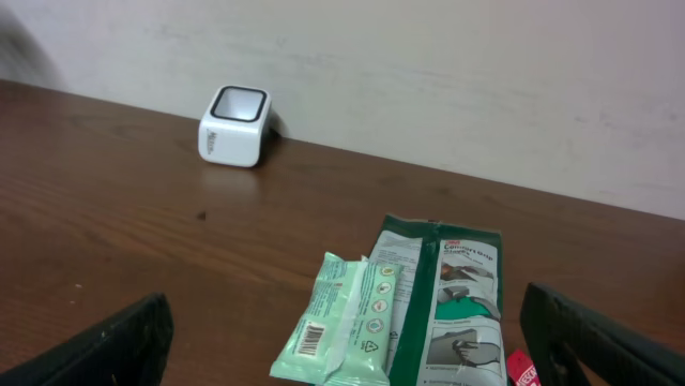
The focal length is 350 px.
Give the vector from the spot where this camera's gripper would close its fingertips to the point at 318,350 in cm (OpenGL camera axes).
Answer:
(-1.5, -8.0, -15.7)

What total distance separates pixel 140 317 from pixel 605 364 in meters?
0.099

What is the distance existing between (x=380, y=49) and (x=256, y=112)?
21.4 centimetres

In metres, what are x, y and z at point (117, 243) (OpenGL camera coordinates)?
(-0.222, -0.052, -0.344)

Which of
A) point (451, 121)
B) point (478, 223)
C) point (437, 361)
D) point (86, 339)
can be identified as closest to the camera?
point (86, 339)

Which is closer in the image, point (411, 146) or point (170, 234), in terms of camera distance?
point (170, 234)

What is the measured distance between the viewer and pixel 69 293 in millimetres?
287

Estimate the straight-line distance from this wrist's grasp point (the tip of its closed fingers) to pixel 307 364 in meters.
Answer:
0.177

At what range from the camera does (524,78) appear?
52.2 cm

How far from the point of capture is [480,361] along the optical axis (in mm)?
233

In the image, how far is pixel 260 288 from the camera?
0.323 m

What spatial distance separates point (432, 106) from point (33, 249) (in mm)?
537

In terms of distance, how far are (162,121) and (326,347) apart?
0.539 m

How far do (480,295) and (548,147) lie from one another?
1.275 feet

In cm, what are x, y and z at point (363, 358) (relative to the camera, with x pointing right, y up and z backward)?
(1.6, -11.5, -23.8)

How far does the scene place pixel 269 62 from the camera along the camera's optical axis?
1.890 ft

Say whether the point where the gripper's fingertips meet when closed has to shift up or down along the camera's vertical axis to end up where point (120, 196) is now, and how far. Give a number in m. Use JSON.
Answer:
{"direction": "up", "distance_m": 0.028}

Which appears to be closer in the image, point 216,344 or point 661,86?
point 216,344

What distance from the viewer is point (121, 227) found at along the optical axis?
36.6 cm

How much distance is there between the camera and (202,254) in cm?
35.0

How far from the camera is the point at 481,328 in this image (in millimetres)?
260

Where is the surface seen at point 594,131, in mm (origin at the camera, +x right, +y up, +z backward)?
(402, 95, -542)

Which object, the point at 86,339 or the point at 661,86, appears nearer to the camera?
the point at 86,339

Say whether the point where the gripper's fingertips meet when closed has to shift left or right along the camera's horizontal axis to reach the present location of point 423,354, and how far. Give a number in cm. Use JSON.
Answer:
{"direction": "right", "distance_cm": 6.1}

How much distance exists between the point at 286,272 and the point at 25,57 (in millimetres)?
703

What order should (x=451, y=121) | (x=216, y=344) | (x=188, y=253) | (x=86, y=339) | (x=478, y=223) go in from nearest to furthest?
(x=86, y=339) → (x=216, y=344) → (x=188, y=253) → (x=478, y=223) → (x=451, y=121)

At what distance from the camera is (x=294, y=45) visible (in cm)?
55.5
